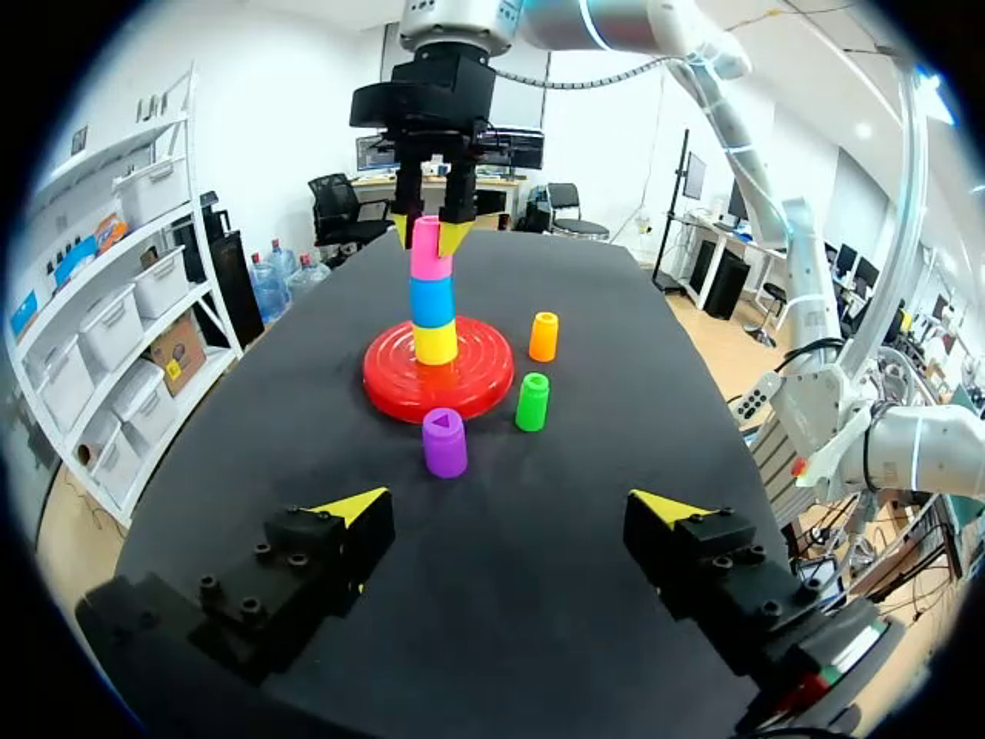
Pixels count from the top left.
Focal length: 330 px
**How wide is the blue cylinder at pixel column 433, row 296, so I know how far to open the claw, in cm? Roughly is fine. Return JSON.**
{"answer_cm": 4}

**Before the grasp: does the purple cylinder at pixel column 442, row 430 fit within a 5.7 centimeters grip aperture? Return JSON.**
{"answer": true}

